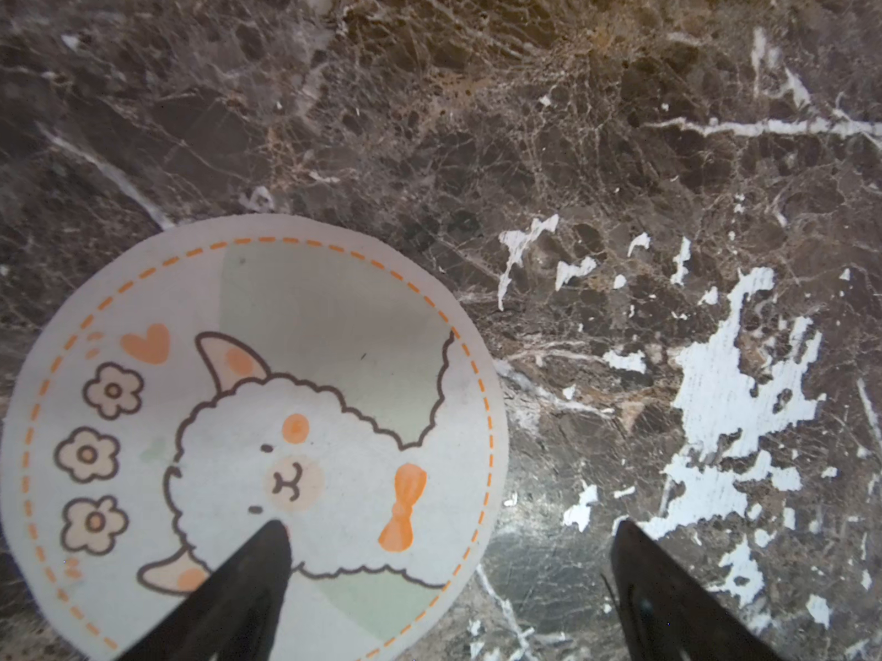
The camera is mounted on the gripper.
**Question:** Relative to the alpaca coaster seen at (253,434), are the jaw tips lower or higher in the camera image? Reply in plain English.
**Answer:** In the camera image, the jaw tips appear lower than the alpaca coaster seen at (253,434).

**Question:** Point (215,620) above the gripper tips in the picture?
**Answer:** No.

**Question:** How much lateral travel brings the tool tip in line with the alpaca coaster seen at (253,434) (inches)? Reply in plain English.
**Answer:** The off-center distance of the alpaca coaster seen at (253,434) from the gripper centerline is 2.9 inches to the left.

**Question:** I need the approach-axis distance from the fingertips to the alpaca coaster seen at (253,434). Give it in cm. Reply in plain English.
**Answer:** The approach depth from the fingertips to the alpaca coaster seen at (253,434) is about 4.3 centimeters.

